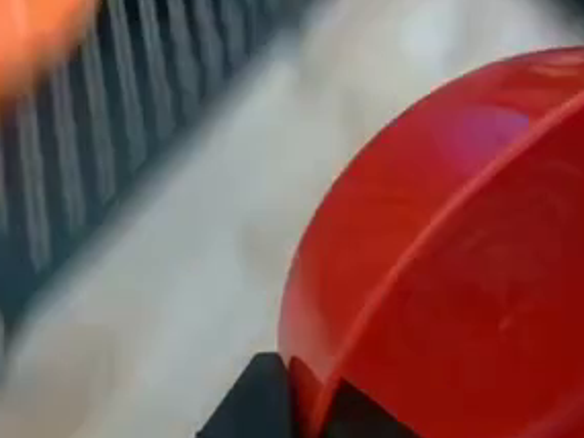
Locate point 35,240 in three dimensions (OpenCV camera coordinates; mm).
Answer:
(-73, 6, 184)

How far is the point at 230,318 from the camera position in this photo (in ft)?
1.17

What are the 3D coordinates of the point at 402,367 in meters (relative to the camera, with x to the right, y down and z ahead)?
(0.023, 0.032, 0.141)

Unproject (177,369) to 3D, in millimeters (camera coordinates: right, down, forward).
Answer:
(-59, 77, 330)

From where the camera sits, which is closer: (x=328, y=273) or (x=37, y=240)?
(x=328, y=273)

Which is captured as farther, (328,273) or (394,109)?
(394,109)

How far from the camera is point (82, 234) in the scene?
0.633 ft

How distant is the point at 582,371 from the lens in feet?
0.51

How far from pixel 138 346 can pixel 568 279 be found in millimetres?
224

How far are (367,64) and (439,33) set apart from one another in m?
0.09

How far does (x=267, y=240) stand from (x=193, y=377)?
95 millimetres

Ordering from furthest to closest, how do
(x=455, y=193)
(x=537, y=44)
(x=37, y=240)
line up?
(x=537, y=44), (x=37, y=240), (x=455, y=193)

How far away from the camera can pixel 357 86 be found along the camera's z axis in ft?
1.55

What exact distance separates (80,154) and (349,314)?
141mm

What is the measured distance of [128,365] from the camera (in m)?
0.31

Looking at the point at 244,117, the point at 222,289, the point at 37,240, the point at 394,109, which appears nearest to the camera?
the point at 37,240

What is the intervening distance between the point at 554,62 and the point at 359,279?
0.04 meters

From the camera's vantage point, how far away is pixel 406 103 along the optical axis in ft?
1.62

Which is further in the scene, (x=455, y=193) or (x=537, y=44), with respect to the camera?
(x=537, y=44)

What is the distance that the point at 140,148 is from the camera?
21.3 centimetres

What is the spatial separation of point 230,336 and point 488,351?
0.22m

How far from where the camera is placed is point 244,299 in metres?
0.37

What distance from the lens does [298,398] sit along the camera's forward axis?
0.297 ft
